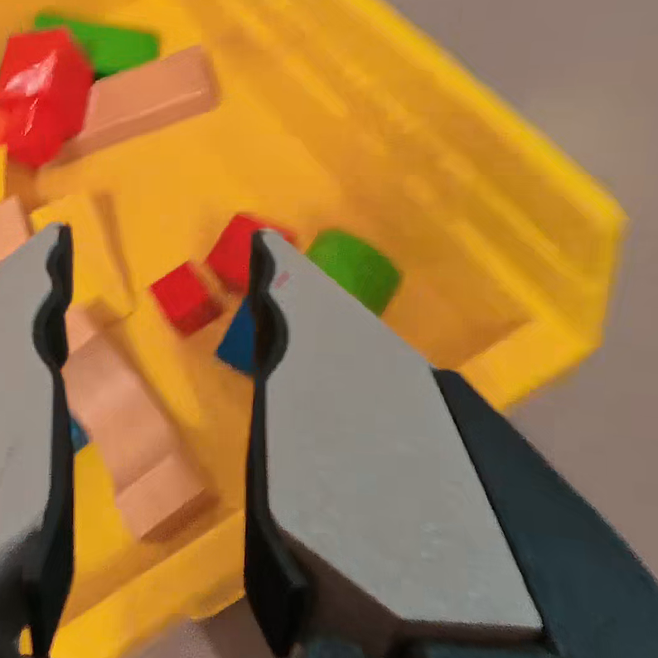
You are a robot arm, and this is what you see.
(1) camera to the spot at pixel 384,428 distance pls
Measure in mm.
Solution: 89 millimetres
(2) Now find how far the spot at pixel 312,140 is from the spot at pixel 2,550. Measure in mm.
Solution: 241 millimetres
(3) Can you tell how far the spot at pixel 312,140 is from the camera in mm?
Solution: 281 millimetres
(4) Determine whether the spot at pixel 307,510 is positioned farther from the camera than the spot at pixel 463,154.
Solution: no
(5) Guess how far the spot at pixel 573,472 is from the lens. Measure in mm.
Solution: 250 millimetres
(6) What's the distance from my viewpoint to the spot at pixel 548,263 in mm?
Solution: 195 millimetres
(7) Depth of the spot at pixel 2,550 from the viewer in mm?
Solution: 64 millimetres
(8) How much is the distance from the spot at pixel 463,154 to the spot at pixel 573,472 in mm?
Solution: 116 millimetres
